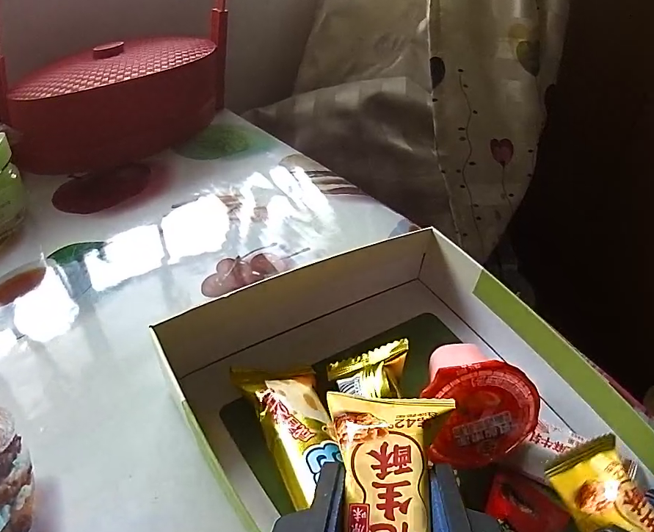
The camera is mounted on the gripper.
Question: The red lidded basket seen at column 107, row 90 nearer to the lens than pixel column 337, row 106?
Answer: yes

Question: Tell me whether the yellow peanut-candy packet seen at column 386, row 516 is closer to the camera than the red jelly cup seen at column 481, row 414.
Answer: yes

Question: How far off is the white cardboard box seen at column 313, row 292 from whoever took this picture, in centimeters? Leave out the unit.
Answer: 20.5

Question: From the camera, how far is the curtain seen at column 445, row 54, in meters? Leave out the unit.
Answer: 0.532

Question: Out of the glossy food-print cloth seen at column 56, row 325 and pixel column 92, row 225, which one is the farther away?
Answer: pixel column 92, row 225

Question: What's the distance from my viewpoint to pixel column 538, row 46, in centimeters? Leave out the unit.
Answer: 51.5

